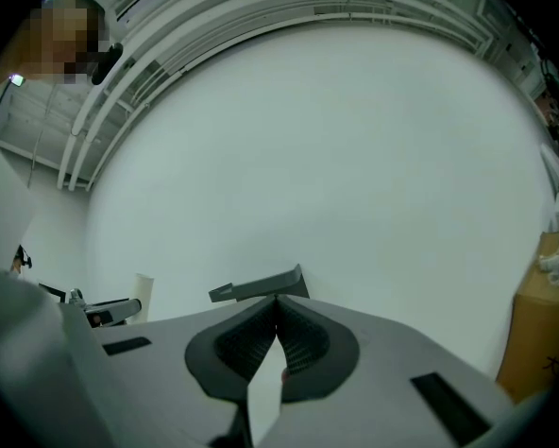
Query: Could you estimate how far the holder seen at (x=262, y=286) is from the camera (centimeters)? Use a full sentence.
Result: The range from the camera to the holder seen at (x=262, y=286) is 22.4 cm.
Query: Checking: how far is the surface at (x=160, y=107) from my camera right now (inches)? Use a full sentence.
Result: The surface at (x=160, y=107) is at a depth of 25.5 in.
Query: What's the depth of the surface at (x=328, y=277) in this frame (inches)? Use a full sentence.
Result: Looking through the camera, the surface at (x=328, y=277) is about 11.4 in away.
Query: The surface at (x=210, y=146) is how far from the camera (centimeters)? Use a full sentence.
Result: Along the camera's viewing axis, the surface at (x=210, y=146) is 42.7 cm out.
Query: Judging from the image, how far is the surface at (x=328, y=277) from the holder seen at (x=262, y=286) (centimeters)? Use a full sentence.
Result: A straight line from the surface at (x=328, y=277) to the holder seen at (x=262, y=286) would be 14.9 cm long.
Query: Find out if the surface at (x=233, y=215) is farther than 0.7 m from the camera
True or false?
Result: false
